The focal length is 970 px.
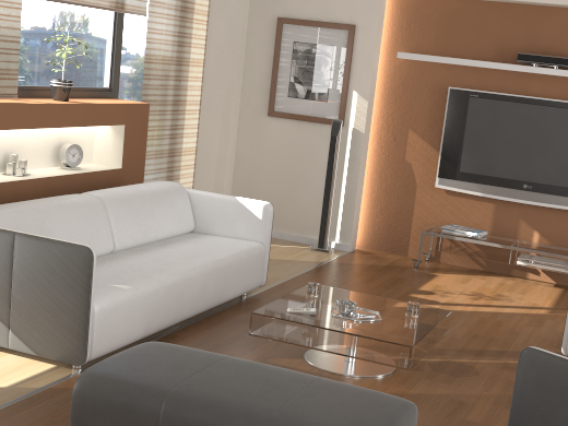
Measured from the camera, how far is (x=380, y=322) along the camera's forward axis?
525 cm

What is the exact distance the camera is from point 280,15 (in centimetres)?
876

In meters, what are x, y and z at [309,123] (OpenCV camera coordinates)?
(0.23, -0.80, 8.77)

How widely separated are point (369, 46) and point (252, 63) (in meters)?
1.12

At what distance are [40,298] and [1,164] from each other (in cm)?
169

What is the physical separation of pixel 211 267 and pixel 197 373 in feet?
6.55

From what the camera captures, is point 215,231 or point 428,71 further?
point 428,71

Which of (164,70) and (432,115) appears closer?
(164,70)

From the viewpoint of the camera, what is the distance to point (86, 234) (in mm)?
5677

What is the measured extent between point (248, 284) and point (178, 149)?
191 cm

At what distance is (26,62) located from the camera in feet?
21.2

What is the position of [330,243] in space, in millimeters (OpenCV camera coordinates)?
(422, 274, 8783)

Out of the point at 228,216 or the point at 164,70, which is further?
the point at 164,70

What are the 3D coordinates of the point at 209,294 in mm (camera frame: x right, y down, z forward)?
(-459, 501, 5953)

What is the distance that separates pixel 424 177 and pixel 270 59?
1.75 meters

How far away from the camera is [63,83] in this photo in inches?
254

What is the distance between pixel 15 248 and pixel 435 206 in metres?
4.66

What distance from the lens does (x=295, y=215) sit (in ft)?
29.2

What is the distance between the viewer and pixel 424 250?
8.74m

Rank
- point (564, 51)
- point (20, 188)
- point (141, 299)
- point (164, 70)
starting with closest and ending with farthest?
point (141, 299) → point (20, 188) → point (164, 70) → point (564, 51)

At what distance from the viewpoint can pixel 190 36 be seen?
790 centimetres

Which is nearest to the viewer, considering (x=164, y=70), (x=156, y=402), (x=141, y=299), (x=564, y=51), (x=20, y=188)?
(x=156, y=402)

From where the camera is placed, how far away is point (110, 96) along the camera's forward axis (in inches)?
290
